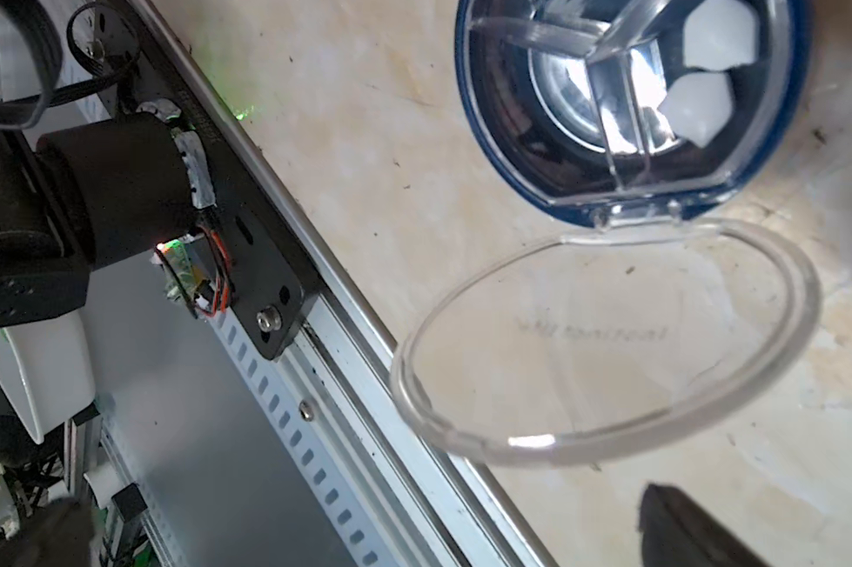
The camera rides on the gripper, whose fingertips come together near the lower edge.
does the gripper's pointing line pass within 5 cm of the round navy pillbox at (x=630, y=32)
A) Yes
B) No
B
What is the remaining forward travel for the fingers to reach the round navy pillbox at (x=630, y=32)?
A) 10.5 cm
B) 6.0 cm
B
